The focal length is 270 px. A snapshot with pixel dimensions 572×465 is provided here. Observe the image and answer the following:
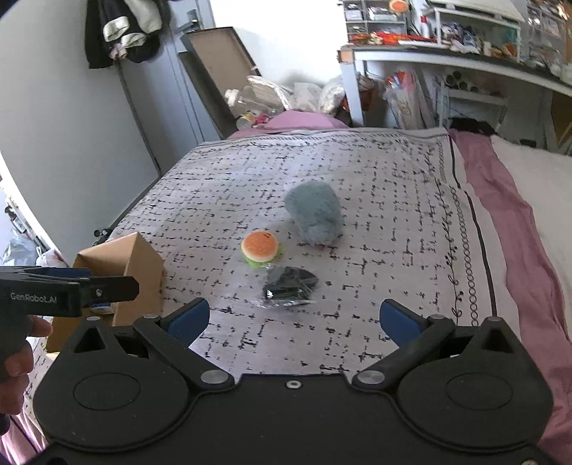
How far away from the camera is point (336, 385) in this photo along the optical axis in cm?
5.4

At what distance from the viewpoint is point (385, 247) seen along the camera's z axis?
1.172 feet

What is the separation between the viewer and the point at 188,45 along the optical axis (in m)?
0.734

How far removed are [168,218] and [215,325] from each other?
0.321 m

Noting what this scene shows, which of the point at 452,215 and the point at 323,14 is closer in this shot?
the point at 452,215

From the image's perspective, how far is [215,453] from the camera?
3.4 cm

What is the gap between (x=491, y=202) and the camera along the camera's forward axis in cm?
37.7

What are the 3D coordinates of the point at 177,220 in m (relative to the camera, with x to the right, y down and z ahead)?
(-0.248, -0.032, 0.529)

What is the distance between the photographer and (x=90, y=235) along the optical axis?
123.2 centimetres

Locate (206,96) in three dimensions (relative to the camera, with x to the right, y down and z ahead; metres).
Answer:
(-0.316, -0.503, 0.840)

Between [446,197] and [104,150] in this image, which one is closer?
[446,197]

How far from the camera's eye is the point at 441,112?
0.828 metres

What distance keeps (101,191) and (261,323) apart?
5.004ft

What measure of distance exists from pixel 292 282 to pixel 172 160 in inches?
64.76

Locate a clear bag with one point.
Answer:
(289, 288)

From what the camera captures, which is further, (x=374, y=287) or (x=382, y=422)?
(x=374, y=287)

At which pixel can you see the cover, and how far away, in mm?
(375, 200), 434 mm

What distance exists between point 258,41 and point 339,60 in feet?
2.080

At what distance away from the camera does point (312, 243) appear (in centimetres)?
36.5
